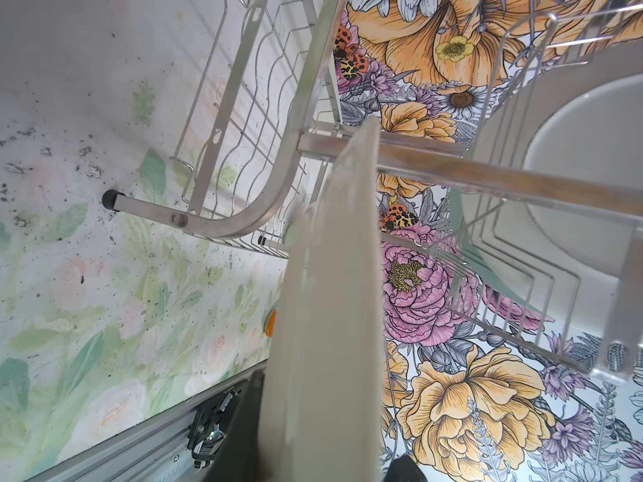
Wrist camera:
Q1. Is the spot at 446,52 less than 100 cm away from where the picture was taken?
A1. yes

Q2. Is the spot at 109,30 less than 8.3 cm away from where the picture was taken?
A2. no

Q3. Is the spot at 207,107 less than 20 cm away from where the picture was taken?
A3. no

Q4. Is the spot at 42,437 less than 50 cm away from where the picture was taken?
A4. yes

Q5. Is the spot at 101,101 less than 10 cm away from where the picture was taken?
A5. no

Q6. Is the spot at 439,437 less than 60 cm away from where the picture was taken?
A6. no

